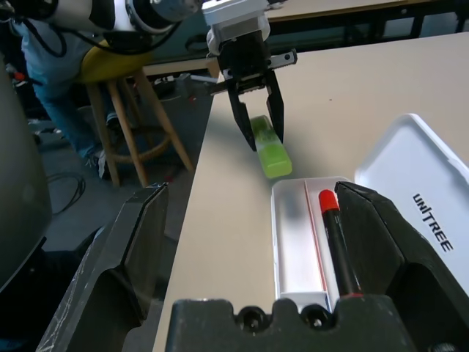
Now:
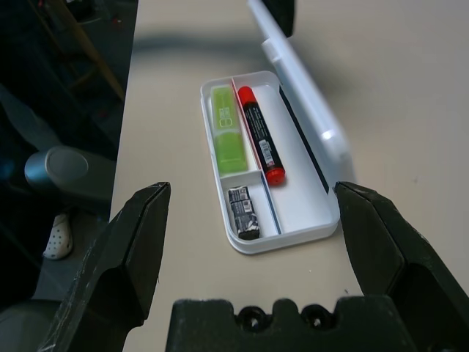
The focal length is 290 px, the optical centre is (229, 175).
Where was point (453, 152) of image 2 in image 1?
out of view
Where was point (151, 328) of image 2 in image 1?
out of view
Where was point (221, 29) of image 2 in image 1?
[294, 129]
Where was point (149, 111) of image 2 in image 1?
[222, 206]
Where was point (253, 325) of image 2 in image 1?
on the gripper
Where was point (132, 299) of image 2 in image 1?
on the gripper
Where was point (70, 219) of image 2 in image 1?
hidden
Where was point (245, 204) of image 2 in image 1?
hidden
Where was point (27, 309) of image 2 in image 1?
out of view
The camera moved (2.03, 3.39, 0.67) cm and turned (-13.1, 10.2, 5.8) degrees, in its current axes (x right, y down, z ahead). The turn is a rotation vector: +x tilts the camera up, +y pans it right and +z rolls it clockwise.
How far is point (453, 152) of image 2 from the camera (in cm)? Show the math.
Same point in image 1: out of view, so can't triangulate
Depth by eye: about 24.2 cm
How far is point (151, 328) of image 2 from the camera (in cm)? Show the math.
Same point in image 1: out of view, so can't triangulate
Depth by eye: about 18.3 cm
